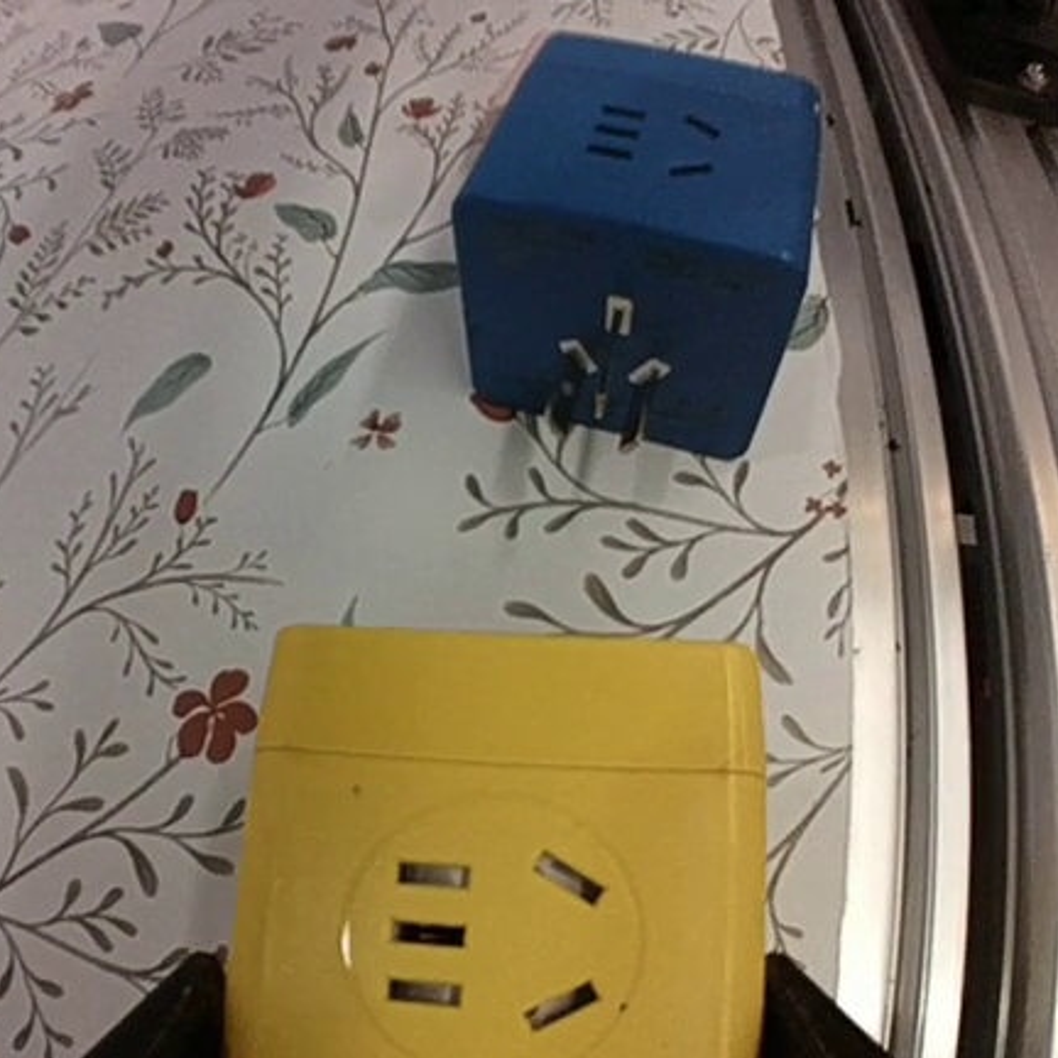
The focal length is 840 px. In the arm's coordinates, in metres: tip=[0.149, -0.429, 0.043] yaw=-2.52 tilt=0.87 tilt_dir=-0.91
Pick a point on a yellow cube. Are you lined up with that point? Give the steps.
Yellow cube: at (500, 949)
Spot straight below the gripper: (488, 1006)
Gap right in the image ≈ 0.002 m
Gap up in the image ≈ 0.007 m
Image right, in the arm's axes = (cos(yaw), sin(yaw)) = (cos(-2.52), sin(-2.52)) = (-0.813, -0.582)
Image up, in the arm's axes = (-sin(yaw), cos(yaw)) = (0.582, -0.813)
Move = gap right × image right + gap up × image up = 0.002 × (-0.813, -0.582) + 0.007 × (0.582, -0.813) = (0.002, -0.007) m
New position = tip + move = (0.149, -0.429) + (0.002, -0.007) = (0.151, -0.436) m
Distance to move = √(0.002² + (-0.007)²) = 0.007 m
Lined up (within 0.02 m)? 0.007 < 0.02, so yes
